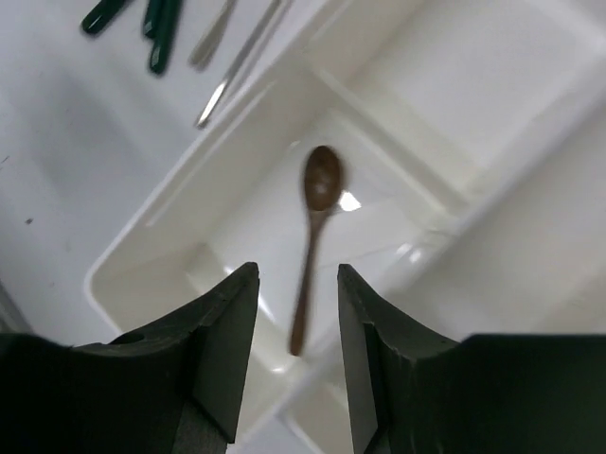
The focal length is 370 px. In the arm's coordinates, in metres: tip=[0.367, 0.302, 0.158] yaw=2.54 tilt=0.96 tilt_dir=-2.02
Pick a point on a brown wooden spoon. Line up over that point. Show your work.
Brown wooden spoon: at (323, 177)
Spot straight below the gripper: (345, 263)
Offset right in the picture ≈ -0.014 m
Offset up in the picture ≈ 0.063 m
Picture right, in the arm's axes = (cos(yaw), sin(yaw)) = (cos(2.54), sin(2.54)) = (-0.824, 0.566)
Picture up, in the arm's axes = (-sin(yaw), cos(yaw)) = (-0.566, -0.824)
Move = offset right × picture right + offset up × picture up = -0.014 × (-0.824, 0.566) + 0.063 × (-0.566, -0.824) = (-0.024, -0.060) m
Target = tip + move = (0.367, 0.302) + (-0.024, -0.060) = (0.343, 0.242) m
Length of the move = √((-0.024)² + (-0.060)²) = 0.065 m
Lined up before the move (within 0.02 m)? 0.065 ≥ 0.02, so no
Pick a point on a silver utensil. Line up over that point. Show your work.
Silver utensil: at (258, 33)
Spot straight below the gripper: (345, 263)
Offset right in the picture ≈ -0.070 m
Offset up in the picture ≈ 0.187 m
Picture right, in the arm's axes = (cos(yaw), sin(yaw)) = (cos(2.54), sin(2.54)) = (-0.824, 0.566)
Picture up, in the arm's axes = (-sin(yaw), cos(yaw)) = (-0.566, -0.824)
Move = offset right × picture right + offset up × picture up = -0.070 × (-0.824, 0.566) + 0.187 × (-0.566, -0.824) = (-0.048, -0.194) m
Target = tip + move = (0.367, 0.302) + (-0.048, -0.194) = (0.319, 0.108) m
Length of the move = √((-0.048)² + (-0.194)²) = 0.200 m
Lined up before the move (within 0.02 m)? 0.200 ≥ 0.02, so no
